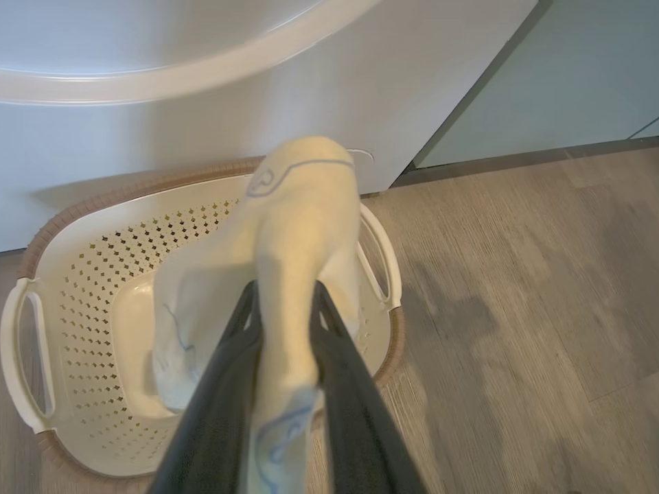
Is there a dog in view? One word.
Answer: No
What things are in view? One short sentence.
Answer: A pale patterned cloth held by dark gripper fingers, a cream basket, a white appliance-like object with a curved rim, a pale panel and a wood-look floor.
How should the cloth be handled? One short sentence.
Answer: Grip it firmly and lift it slowly so it doesn't snag on the basket.
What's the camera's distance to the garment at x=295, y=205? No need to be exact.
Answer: Approx. 10 cm.
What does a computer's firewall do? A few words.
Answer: Filters network traffic
